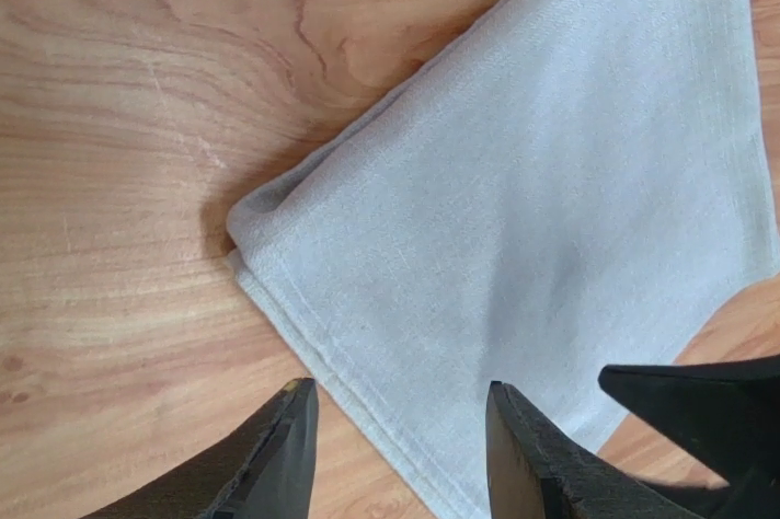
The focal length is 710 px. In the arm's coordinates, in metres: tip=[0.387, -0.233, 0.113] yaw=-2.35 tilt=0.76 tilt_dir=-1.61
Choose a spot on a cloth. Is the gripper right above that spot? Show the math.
Cloth: pixel (513, 237)
Going straight down, the gripper lands at: (216, 264)
Error right in the image ≈ 0.130 m
Error up in the image ≈ -0.012 m, ignoring height (the point only appears above the landing spot because of the viewpoint)
Image right, in the arm's axes = (cos(yaw), sin(yaw)) = (cos(-2.35), sin(-2.35)) = (-0.703, -0.711)
Image up, in the arm's axes = (-sin(yaw), cos(yaw)) = (0.711, -0.703)
Move = error right * image right + error up * image up = 0.130 * (-0.703, -0.711) + (-0.012) * (0.711, -0.703) = (-0.100, -0.084) m
Goal = tip + move = (0.387, -0.233) + (-0.100, -0.084) = (0.287, -0.317) m
Length of the move = sqrt((-0.100)^2 + (-0.084)^2) = 0.131 m
Lined up (within 0.02 m)? 0.131 >= 0.02, so no
